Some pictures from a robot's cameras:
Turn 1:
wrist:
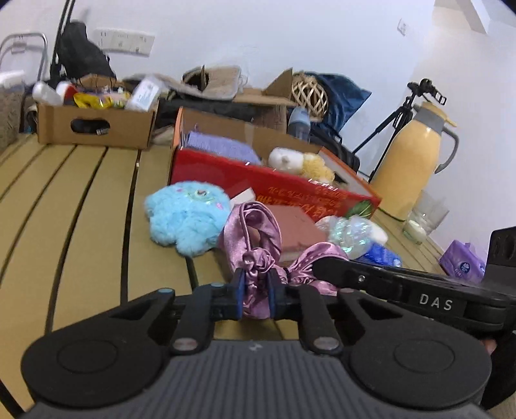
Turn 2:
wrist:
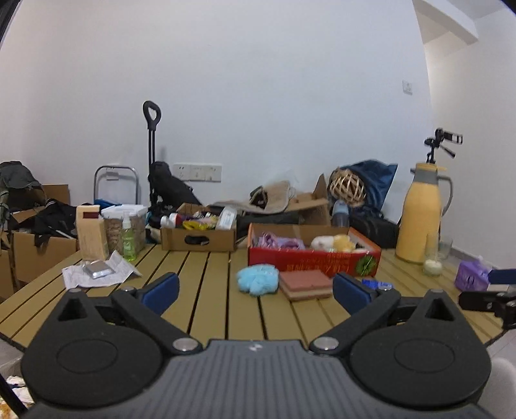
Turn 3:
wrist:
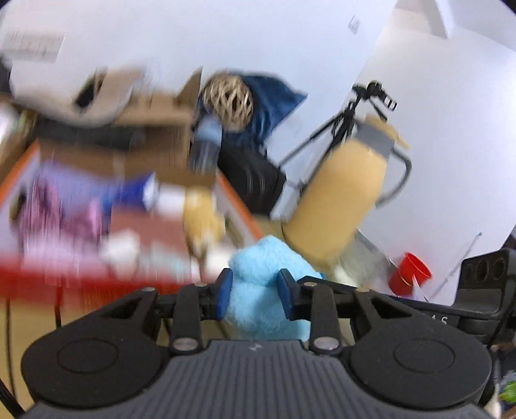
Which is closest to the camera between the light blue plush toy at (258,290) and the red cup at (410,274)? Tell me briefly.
Should be the light blue plush toy.
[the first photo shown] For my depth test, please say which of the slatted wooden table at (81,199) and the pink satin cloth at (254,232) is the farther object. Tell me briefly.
Probably the slatted wooden table.
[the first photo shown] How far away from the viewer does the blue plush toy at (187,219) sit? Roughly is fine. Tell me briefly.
Approximately 21 centimeters.
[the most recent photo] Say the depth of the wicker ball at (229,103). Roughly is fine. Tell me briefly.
Close to 75 centimeters.
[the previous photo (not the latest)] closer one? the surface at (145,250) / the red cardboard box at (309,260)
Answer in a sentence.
That would be the red cardboard box at (309,260).
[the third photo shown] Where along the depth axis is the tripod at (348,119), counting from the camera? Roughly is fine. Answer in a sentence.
Its depth is about 91 centimeters.
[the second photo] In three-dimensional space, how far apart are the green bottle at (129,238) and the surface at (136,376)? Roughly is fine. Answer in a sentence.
That's roughly 59 centimeters.
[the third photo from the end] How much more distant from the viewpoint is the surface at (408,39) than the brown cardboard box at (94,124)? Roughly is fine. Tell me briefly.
By about 63 centimeters.
